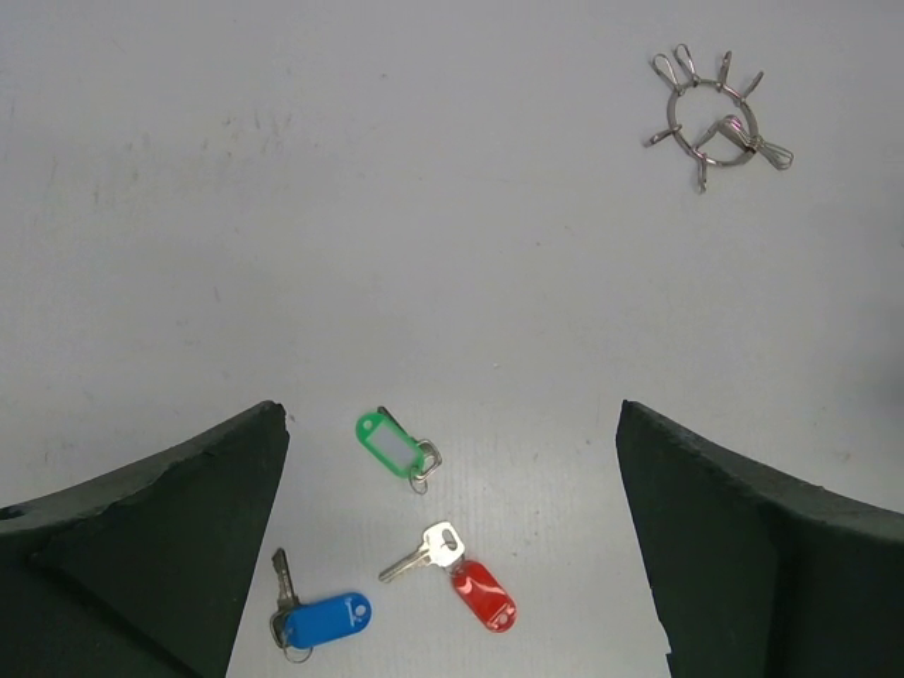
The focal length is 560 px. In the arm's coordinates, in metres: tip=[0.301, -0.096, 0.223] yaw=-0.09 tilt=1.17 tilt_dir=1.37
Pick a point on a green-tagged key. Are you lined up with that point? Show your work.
Green-tagged key: at (410, 458)
Where the gripper would land if lowered vertically: (374, 461)
Error right in the image ≈ 0.022 m
Error up in the image ≈ 0.002 m
Image right, in the arm's axes = (cos(yaw), sin(yaw)) = (cos(-0.09), sin(-0.09)) = (0.996, -0.090)
Image up, in the arm's axes = (-sin(yaw), cos(yaw)) = (0.090, 0.996)
Move = error right * image right + error up * image up = 0.022 * (0.996, -0.090) + 0.002 * (0.090, 0.996) = (0.022, 0.000) m
New position = tip + move = (0.301, -0.096) + (0.022, 0.000) = (0.323, -0.096) m
Distance to move = sqrt(0.022^2 + 0.000^2) = 0.022 m
Lined up (within 0.02 m)? 0.022 >= 0.02, so no
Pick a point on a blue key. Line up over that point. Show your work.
Blue key: at (336, 617)
Where the gripper would land if lowered vertically: (374, 461)
Error right in the image ≈ -0.017 m
Error up in the image ≈ -0.088 m
Image right, in the arm's axes = (cos(yaw), sin(yaw)) = (cos(-0.09), sin(-0.09)) = (0.996, -0.090)
Image up, in the arm's axes = (-sin(yaw), cos(yaw)) = (0.090, 0.996)
Move = error right * image right + error up * image up = -0.017 * (0.996, -0.090) + (-0.088) * (0.090, 0.996) = (-0.025, -0.086) m
New position = tip + move = (0.301, -0.096) + (-0.025, -0.086) = (0.276, -0.182) m
Distance to move = sqrt((-0.025)^2 + (-0.086)^2) = 0.090 m
Lined up before moving (within 0.02 m)? 0.090 >= 0.02, so no
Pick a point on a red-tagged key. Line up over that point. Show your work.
Red-tagged key: at (475, 585)
Where the gripper would land if lowered vertically: (374, 461)
Error right in the image ≈ 0.063 m
Error up in the image ≈ -0.073 m
Image right, in the arm's axes = (cos(yaw), sin(yaw)) = (cos(-0.09), sin(-0.09)) = (0.996, -0.090)
Image up, in the arm's axes = (-sin(yaw), cos(yaw)) = (0.090, 0.996)
Move = error right * image right + error up * image up = 0.063 * (0.996, -0.090) + (-0.073) * (0.090, 0.996) = (0.056, -0.078) m
New position = tip + move = (0.301, -0.096) + (0.056, -0.078) = (0.357, -0.174) m
Distance to move = sqrt(0.056^2 + (-0.078)^2) = 0.096 m
Lined up before moving (within 0.02 m)? 0.096 >= 0.02, so no
